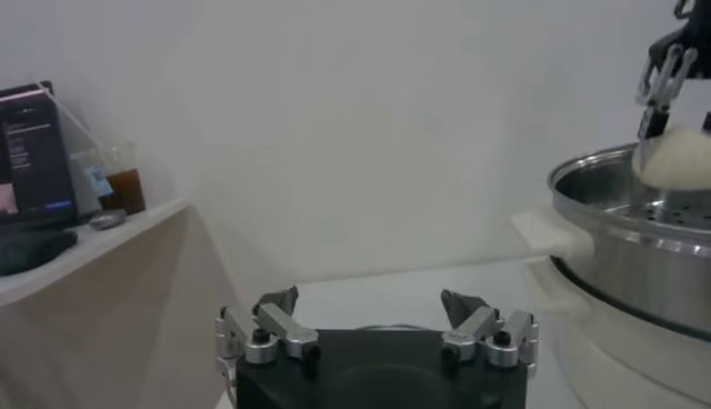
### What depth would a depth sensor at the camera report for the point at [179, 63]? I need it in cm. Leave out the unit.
65.4

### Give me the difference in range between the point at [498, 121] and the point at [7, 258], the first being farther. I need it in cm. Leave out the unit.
13.3

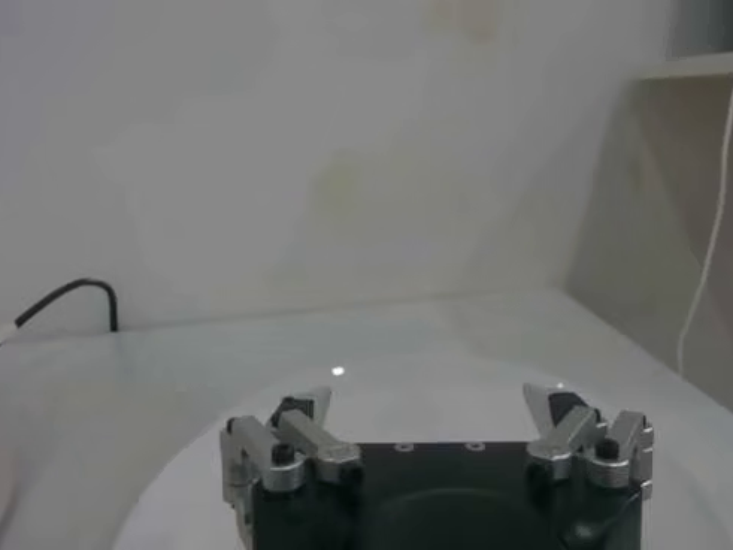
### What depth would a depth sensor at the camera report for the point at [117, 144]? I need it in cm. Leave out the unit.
52.2

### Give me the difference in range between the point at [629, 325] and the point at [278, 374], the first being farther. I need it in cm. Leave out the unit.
20.7

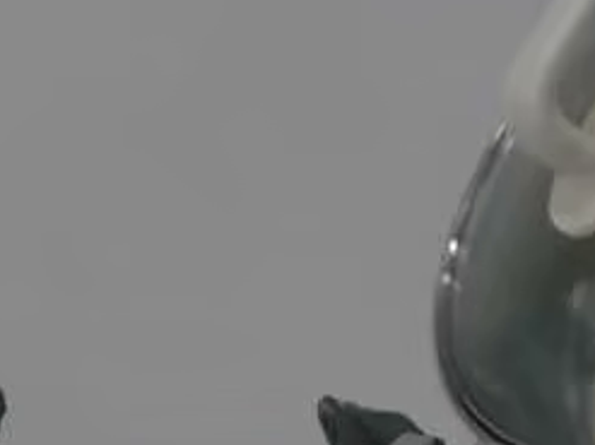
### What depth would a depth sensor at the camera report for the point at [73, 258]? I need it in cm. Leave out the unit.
58.7

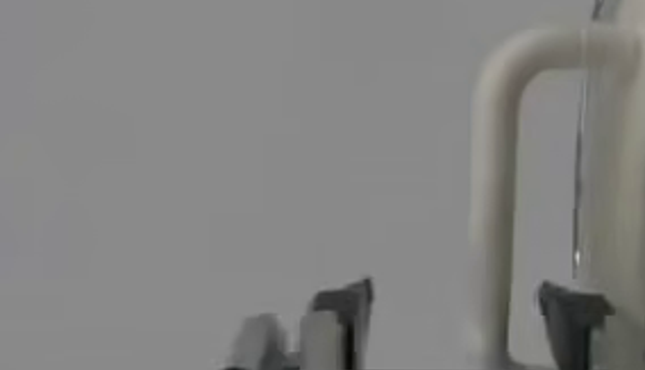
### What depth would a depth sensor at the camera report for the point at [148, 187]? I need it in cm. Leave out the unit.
56.5

